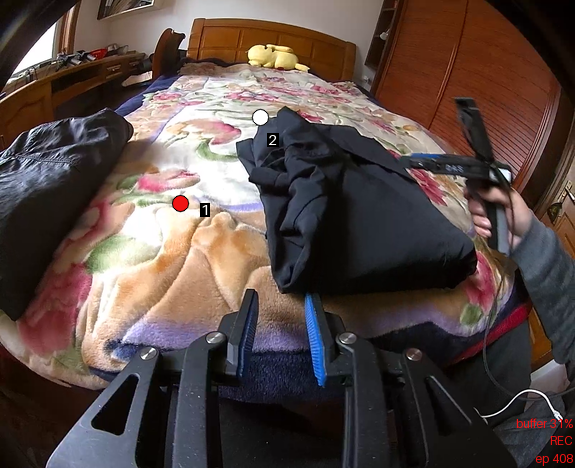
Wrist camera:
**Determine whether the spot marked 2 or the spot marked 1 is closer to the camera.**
spot marked 1

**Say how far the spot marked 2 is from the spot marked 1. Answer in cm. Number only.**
38.4

